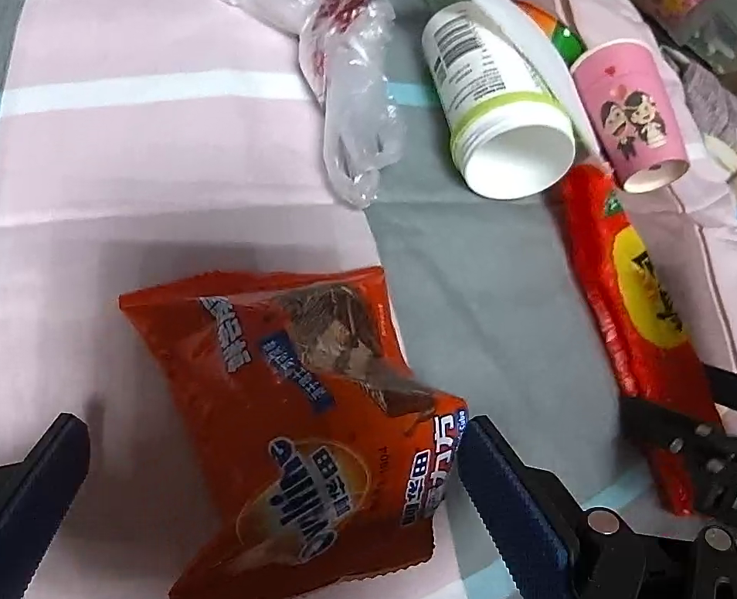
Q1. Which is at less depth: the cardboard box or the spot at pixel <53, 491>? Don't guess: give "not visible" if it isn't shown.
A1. not visible

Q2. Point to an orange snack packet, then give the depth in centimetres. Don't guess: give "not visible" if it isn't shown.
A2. <300, 432>, 9.4 centimeters

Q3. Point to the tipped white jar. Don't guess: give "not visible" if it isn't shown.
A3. <503, 107>

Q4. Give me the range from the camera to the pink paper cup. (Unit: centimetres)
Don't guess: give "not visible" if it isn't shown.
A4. 25.1 centimeters.

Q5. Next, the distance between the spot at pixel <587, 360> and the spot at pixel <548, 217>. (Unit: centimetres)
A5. 7.3 centimeters.

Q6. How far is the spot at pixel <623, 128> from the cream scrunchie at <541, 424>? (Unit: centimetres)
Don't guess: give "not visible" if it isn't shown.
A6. not visible

